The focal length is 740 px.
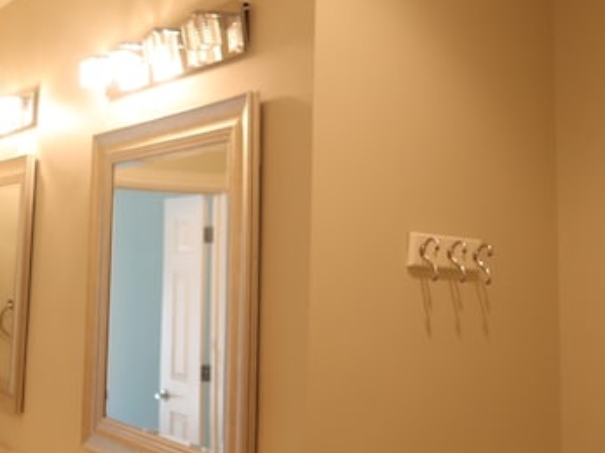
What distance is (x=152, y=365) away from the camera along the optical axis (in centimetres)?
187

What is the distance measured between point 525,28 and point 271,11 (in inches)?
30.9

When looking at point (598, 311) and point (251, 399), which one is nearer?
point (251, 399)

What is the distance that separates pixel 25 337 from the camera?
2365 millimetres

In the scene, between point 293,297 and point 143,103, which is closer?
point 293,297

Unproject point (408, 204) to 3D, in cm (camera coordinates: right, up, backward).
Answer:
(23, 5, -164)

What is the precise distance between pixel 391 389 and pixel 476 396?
31 cm

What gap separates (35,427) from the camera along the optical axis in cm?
229

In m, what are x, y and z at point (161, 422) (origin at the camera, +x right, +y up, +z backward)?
(-0.35, -0.48, -1.79)

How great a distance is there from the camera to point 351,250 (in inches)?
59.8

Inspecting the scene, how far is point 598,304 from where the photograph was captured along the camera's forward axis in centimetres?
199

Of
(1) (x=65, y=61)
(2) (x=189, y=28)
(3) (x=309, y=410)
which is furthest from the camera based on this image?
(1) (x=65, y=61)

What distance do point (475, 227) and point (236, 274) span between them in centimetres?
60

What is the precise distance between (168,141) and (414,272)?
676 millimetres

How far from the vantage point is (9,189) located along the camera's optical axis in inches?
101

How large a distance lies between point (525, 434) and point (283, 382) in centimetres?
76

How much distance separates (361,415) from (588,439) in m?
0.78

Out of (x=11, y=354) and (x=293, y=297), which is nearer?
(x=293, y=297)

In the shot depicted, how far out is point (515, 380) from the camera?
190 centimetres

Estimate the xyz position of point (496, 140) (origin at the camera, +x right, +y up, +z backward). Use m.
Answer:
(0.47, 0.22, -1.89)

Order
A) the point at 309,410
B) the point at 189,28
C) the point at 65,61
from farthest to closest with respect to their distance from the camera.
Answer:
the point at 65,61, the point at 189,28, the point at 309,410

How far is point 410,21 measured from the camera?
167cm

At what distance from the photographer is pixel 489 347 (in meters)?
1.84
